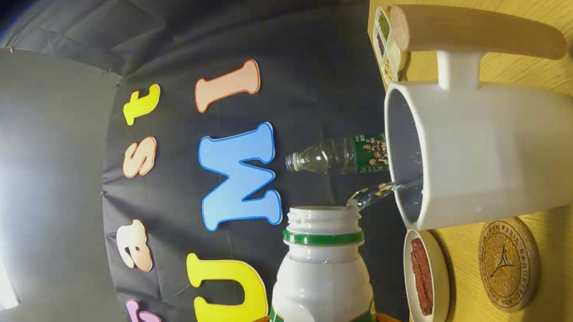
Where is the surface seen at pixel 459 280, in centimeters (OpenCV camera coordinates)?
(15.4, 11.7, 17.4)

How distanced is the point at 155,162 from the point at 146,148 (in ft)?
0.35

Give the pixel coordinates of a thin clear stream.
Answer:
(379,193)

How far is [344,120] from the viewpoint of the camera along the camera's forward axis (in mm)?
781

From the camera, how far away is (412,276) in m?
0.29

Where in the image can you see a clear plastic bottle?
(339, 154)

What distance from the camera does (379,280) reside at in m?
0.62

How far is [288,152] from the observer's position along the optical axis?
0.81m

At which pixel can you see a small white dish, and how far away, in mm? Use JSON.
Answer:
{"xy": [424, 281], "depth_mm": 236}

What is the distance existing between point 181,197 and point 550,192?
0.97 m

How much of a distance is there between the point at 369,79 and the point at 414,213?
0.81 m

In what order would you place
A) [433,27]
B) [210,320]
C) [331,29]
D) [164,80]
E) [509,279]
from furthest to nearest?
[164,80], [331,29], [210,320], [509,279], [433,27]

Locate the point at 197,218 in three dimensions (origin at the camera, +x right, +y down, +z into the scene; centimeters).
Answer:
(-31.0, 21.3, 85.2)

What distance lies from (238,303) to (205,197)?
1.375 feet

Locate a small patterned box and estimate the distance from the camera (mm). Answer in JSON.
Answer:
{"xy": [389, 41], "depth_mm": 382}

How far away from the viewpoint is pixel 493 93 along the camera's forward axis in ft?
0.22

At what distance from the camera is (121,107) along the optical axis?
1182 millimetres

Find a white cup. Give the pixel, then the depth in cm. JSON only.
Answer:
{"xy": [494, 150], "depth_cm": 6.2}

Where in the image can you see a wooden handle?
(479, 33)

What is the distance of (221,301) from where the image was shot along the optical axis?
2.435 ft

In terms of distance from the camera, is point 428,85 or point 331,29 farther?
point 331,29

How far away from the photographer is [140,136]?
1.07 meters

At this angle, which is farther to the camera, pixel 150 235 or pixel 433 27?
pixel 150 235
